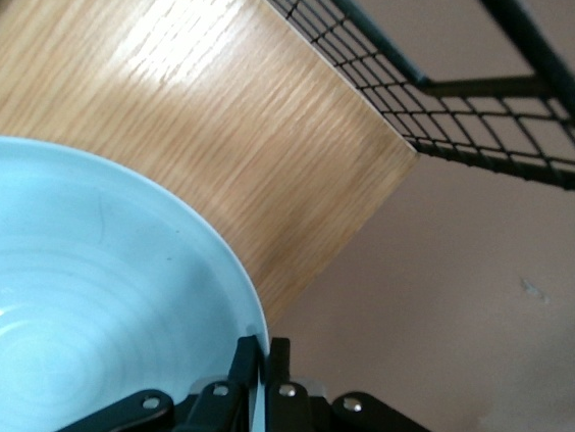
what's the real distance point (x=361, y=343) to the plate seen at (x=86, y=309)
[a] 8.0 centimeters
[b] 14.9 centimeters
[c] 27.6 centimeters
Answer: c
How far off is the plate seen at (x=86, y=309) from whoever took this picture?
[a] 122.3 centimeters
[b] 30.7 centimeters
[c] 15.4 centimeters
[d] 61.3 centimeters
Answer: c
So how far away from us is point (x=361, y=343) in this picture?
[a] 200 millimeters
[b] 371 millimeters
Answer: b
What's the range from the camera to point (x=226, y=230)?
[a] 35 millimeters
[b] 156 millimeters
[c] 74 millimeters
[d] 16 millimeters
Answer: b
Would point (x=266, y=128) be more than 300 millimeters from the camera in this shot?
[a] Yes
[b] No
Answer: b
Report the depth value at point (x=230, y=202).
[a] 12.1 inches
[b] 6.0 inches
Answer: b
